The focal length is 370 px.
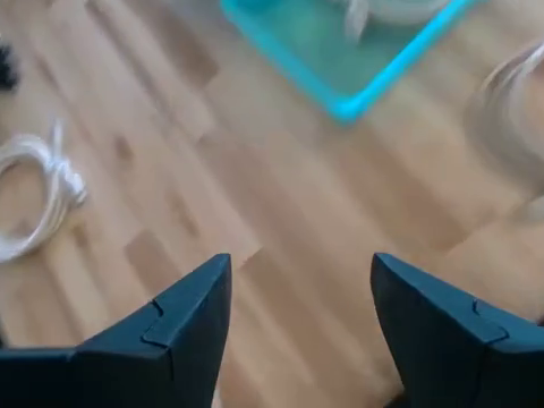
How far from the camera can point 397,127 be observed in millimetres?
368

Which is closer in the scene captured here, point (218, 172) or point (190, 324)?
point (190, 324)

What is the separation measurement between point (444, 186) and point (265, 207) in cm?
17.7

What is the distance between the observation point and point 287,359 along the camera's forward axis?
358 mm

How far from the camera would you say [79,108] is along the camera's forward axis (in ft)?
1.537

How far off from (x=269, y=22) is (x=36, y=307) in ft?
1.423

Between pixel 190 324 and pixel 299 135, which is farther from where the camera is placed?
pixel 299 135

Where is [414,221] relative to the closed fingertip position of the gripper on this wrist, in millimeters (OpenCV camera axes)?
(126, -2, 242)

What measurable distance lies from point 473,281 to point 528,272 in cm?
4.7

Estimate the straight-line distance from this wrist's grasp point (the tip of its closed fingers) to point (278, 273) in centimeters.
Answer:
27.0

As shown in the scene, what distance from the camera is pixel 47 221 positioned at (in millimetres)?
428

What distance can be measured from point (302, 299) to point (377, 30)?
0.293 metres

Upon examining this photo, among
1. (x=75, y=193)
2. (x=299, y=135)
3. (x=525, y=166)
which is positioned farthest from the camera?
(x=75, y=193)

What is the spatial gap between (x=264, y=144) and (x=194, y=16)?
195 millimetres

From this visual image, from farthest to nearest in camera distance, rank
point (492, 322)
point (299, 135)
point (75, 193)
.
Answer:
point (75, 193) → point (299, 135) → point (492, 322)

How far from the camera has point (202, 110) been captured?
0.425 m

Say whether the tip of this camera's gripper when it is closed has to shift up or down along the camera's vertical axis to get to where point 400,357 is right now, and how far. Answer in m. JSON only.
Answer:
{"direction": "down", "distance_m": 0.019}

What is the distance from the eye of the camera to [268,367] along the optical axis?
1.185 feet

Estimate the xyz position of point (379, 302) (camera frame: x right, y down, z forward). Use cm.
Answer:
(2.9, 2.7, 10.0)

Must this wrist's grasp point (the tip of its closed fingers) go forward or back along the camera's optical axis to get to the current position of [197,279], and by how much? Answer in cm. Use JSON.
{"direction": "back", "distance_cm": 2.3}

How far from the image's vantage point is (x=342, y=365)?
34.5 centimetres

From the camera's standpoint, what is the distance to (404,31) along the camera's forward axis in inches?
14.94

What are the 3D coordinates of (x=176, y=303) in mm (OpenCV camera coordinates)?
(-19, 20, 73)

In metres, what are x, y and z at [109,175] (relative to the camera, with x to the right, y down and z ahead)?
(-0.196, -0.035, 0.441)

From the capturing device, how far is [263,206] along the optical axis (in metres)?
0.389

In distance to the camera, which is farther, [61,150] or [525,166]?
[61,150]

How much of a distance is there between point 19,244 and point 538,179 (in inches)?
21.95
